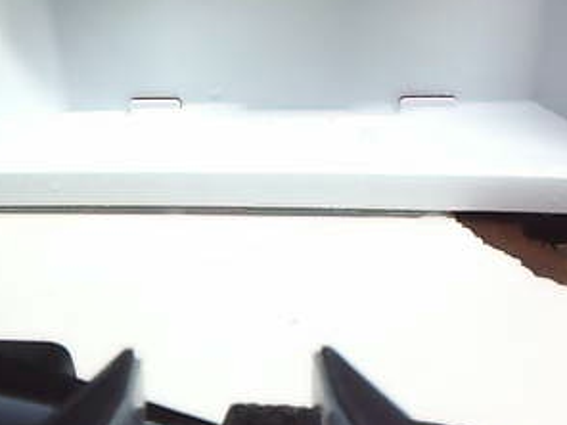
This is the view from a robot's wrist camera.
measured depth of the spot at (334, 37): 297 mm
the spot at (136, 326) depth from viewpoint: 253 mm
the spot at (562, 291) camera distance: 252 mm
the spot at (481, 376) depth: 226 mm
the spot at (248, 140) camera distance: 307 mm
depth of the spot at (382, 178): 278 mm
